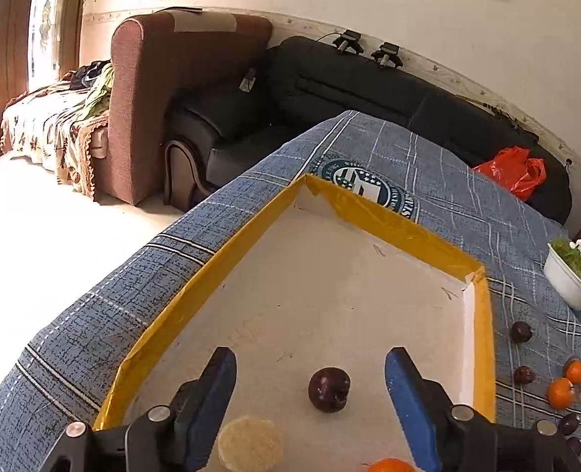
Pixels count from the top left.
[request] What depth does the camera see the spot at pixel (503,400) at in inches? Digits only.
[reply] 8.2
[request] Can you measure the spot at pixel (311,42) to the spot at pixel (503,400) in inches? Digits only.
[reply] 67.2
[request] Nearer to camera: the spot at pixel (93,308), or the spot at pixel (311,42)?
[reply] spot at pixel (93,308)
[request] Compare the depth of the spot at pixel (474,83) and the spot at pixel (185,33). Which is farther?
[reply] spot at pixel (474,83)
[request] How do the spot at pixel (258,395) and the spot at pixel (288,241) compare, which is closer to the camera?
[reply] spot at pixel (258,395)
